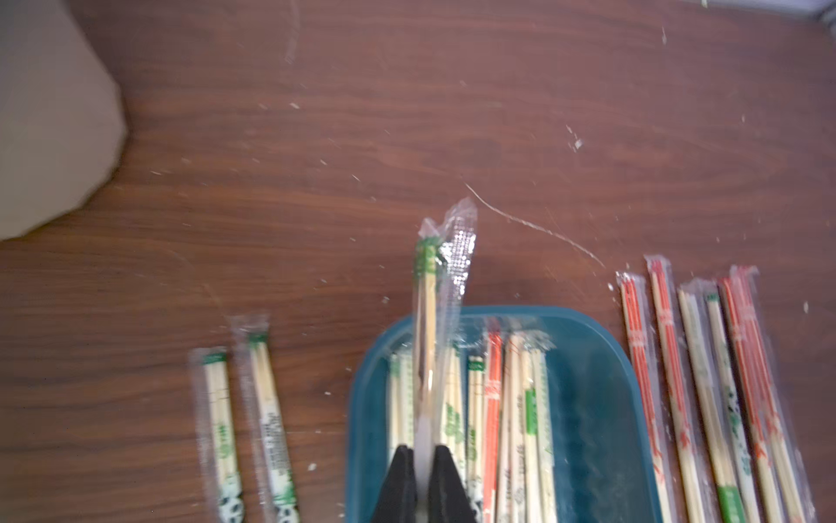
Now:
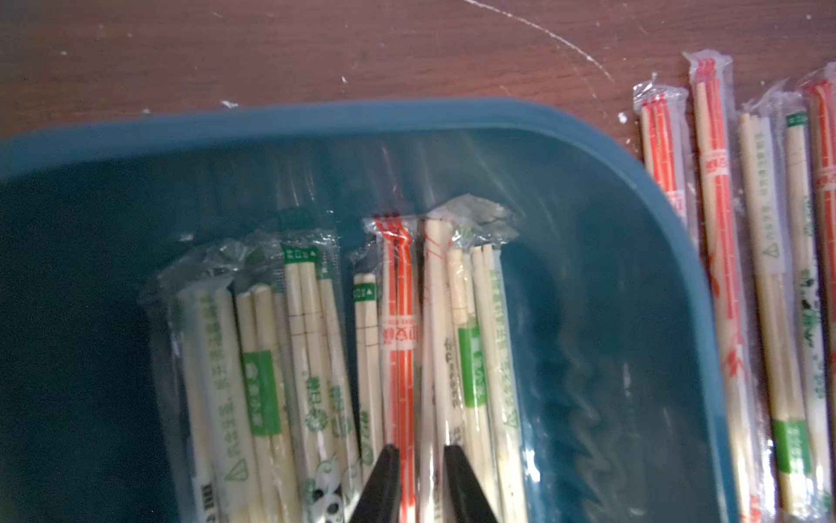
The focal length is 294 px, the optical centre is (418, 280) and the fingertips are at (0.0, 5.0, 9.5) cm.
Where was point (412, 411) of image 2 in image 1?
[497, 433]
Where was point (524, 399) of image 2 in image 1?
[556, 438]
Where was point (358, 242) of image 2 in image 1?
[474, 340]
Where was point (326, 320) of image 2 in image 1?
[457, 377]
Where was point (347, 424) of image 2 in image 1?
[461, 436]
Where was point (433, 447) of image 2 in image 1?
[507, 455]
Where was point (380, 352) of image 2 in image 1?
[482, 398]
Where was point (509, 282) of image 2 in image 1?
[549, 370]
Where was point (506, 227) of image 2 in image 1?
[550, 342]
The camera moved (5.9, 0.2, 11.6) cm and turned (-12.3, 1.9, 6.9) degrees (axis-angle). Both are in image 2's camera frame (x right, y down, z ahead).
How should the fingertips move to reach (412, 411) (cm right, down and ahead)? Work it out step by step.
Match in image 1: (497, 433)
Lens distortion: small
Without the rotation = (497, 433) rotated by (12.3, -1.9, -6.9) degrees = (494, 350)
Parallax in x = 494 − 412 = 82 px
Pixels from centre = 494 − 418 = 76 px
Depth = (focal length × move right − pixels from centre × move ahead) ÷ parallax = (294 × 5.9 − 76 × 11.6) ÷ 82 = (1734.6 − 881.6) ÷ 82 = 853 ÷ 82 = 10.4 cm
Right of the camera ≈ -0.2 cm
Down from the camera ≈ 4.3 cm
Offset = (right, down, depth) − fingertips = (-0.2, 4.3, 10.4) − (0.0, 5.0, 9.5) = (-0.2, -0.7, 0.9) cm
If I closed now, would that point be between the fingertips? maybe
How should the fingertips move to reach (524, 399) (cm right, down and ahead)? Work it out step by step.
Match in image 1: (556, 438)
Lens distortion: small, but non-square pixels can throw off triangulation
Depth ≈ 12.1 cm
Right of the camera ≈ 4.4 cm
Down from the camera ≈ 4.5 cm
Offset = (right, down, depth) − fingertips = (4.4, 4.5, 12.1) − (0.0, 5.0, 9.5) = (4.4, -0.5, 2.6) cm
If I closed now, would that point be between the fingertips? no
